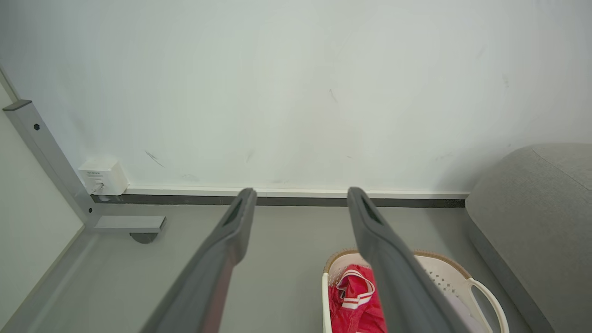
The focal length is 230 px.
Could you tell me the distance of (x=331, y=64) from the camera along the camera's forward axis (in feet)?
1.627

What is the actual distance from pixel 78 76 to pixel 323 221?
0.719m

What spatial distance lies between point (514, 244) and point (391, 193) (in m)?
0.322

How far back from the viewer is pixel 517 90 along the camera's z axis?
541 mm

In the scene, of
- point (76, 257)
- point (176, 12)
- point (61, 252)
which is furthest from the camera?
point (76, 257)

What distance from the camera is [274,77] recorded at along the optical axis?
1.666 feet

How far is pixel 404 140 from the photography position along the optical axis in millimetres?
620

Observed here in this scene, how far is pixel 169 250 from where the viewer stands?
1.947 ft

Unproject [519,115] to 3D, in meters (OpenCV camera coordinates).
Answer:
(0.611, -0.169, 0.585)

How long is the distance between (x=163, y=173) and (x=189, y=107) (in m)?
0.234

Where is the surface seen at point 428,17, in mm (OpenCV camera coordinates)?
(274, -328, 445)

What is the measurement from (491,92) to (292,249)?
657mm

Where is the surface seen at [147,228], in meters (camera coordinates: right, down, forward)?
(-0.372, 0.129, 0.558)

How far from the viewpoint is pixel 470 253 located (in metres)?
0.640

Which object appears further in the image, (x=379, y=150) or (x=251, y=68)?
(x=379, y=150)

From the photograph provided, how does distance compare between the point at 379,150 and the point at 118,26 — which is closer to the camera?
the point at 118,26

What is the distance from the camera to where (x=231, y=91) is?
52.2cm

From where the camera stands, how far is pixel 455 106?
0.565 m

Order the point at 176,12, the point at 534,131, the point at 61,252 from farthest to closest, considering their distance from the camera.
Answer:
the point at 534,131, the point at 61,252, the point at 176,12

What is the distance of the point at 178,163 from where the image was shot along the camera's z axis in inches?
25.05

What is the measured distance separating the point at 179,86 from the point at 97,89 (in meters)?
0.193

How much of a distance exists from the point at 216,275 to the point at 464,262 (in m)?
0.775

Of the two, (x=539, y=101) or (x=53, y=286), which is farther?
(x=539, y=101)
